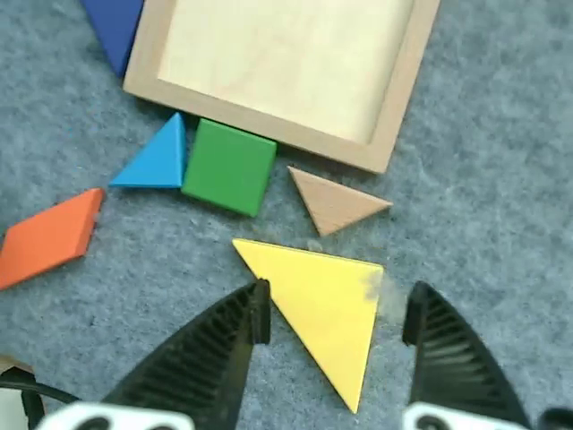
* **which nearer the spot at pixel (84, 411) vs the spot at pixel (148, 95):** The spot at pixel (84, 411).
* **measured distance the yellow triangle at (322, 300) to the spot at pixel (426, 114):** 0.094 m.
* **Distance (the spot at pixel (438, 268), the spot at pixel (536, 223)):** 0.046 m.
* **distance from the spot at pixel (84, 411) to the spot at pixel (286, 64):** 0.150 m.
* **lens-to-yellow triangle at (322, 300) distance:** 0.181 m.
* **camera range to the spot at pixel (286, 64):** 0.177 m.
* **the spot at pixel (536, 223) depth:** 0.176 m.
